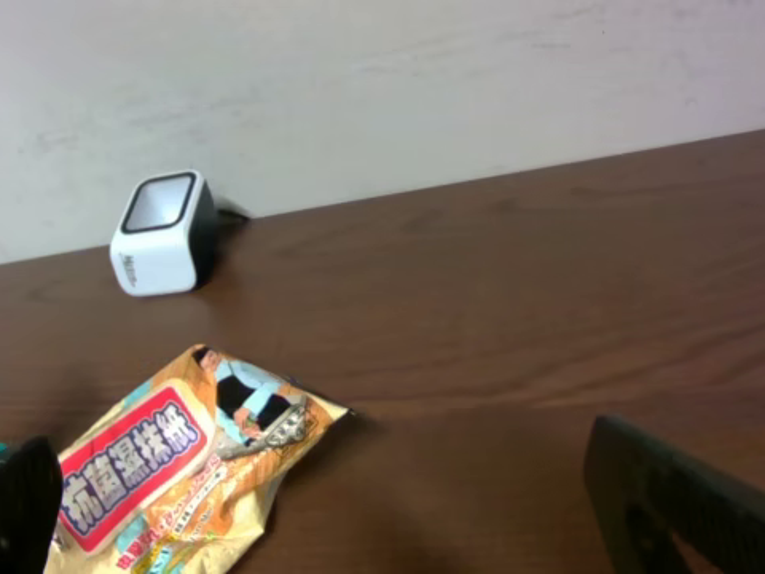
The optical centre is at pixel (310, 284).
Q1. Vector, fingertips to the white barcode scanner, camera axes x right, y down, z forward, inches.
A1. -5.7, -3.3, 15.9

Q2. Can you work out the 3D position of the yellow wipes packet relative to the camera? Please use x right, y down, z forward and give the numbers in inches.
A2. -2.6, 3.6, 10.4

